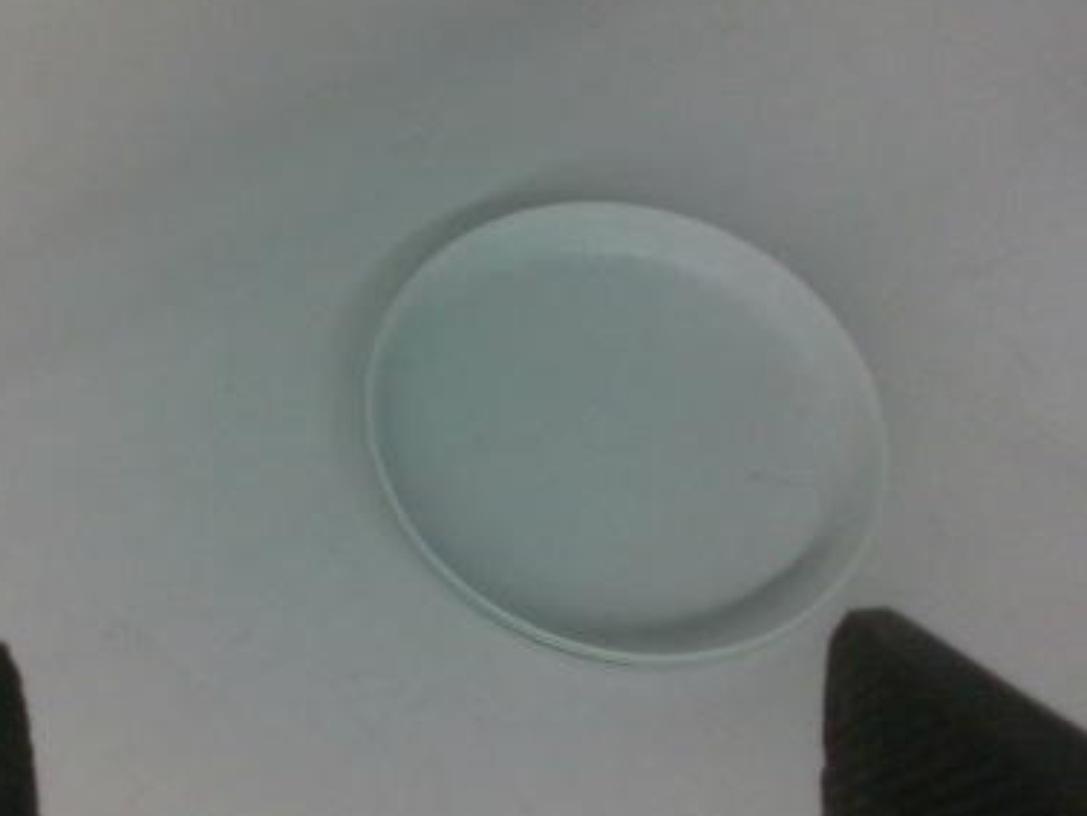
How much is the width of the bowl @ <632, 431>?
Around 191 millimeters
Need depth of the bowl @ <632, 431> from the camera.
Around 493 millimeters
